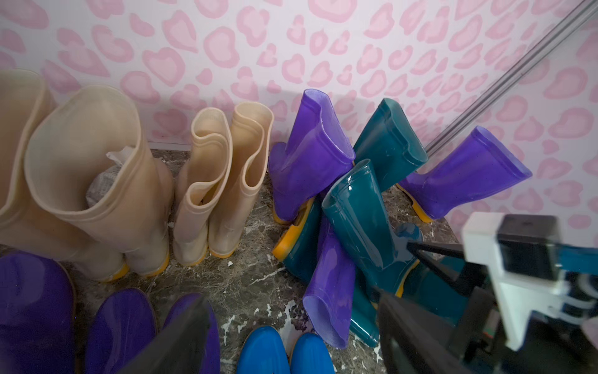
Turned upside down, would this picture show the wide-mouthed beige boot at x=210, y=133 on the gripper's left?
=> no
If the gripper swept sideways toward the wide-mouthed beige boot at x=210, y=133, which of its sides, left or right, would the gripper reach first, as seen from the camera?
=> right
